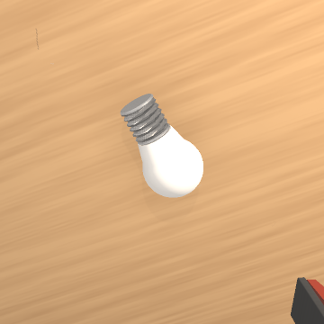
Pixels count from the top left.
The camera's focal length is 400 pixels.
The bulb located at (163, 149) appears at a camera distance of two hundred sixty-seven millimetres.
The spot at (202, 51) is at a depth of two hundred eighty-two millimetres.
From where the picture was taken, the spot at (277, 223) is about three hundred thirty-nine millimetres away.
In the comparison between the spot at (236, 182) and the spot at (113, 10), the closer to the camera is the spot at (113, 10).
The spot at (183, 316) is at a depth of three hundred sixty-seven millimetres.
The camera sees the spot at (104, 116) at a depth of two hundred ninety-two millimetres.
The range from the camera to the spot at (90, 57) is two hundred seventy-six millimetres.
